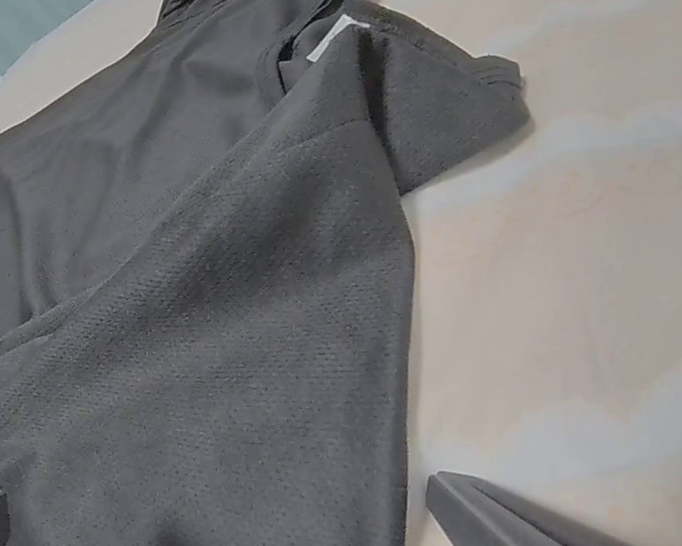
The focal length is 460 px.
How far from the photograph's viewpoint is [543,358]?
0.328 ft

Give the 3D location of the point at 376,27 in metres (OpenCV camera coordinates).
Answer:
(0.020, -0.109, 0.198)

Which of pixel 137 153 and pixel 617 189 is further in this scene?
pixel 137 153

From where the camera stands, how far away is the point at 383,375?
0.106 m

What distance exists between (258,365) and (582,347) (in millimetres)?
77

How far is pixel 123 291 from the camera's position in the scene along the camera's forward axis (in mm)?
129

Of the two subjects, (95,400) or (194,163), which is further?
(194,163)

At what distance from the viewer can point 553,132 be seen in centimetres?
13.7

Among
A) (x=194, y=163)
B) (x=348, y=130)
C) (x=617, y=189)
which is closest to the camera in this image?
(x=617, y=189)

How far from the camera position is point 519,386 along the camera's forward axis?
98mm

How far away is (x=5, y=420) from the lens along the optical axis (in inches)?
5.15

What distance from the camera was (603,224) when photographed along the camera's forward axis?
0.113 metres

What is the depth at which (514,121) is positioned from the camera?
135 mm

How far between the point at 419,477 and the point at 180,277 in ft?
0.266

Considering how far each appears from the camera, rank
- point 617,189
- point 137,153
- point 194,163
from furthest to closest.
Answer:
1. point 137,153
2. point 194,163
3. point 617,189

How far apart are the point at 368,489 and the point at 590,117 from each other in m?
0.122

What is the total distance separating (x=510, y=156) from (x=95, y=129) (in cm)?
27.5

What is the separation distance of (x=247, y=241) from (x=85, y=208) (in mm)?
142

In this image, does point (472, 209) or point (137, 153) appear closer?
point (472, 209)

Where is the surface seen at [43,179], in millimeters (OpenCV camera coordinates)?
(-205, -67, 274)

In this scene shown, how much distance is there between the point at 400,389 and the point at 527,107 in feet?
0.312

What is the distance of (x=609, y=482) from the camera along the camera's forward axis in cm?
8.2

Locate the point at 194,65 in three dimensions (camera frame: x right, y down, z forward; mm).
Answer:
(-91, -139, 278)
